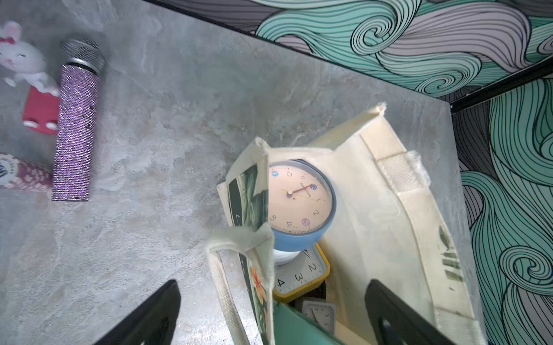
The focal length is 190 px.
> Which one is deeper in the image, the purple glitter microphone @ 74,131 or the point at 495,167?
That's the point at 495,167.
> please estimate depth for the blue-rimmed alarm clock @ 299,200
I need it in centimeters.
24.9 centimeters, roughly.
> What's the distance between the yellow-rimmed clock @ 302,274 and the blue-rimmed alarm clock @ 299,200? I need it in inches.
It comes to 4.6 inches.
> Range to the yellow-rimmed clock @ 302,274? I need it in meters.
I'd say 0.289 meters.
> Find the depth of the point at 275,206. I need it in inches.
About 9.4 inches from the camera.
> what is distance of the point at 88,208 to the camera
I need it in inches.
The depth is 11.6 inches.
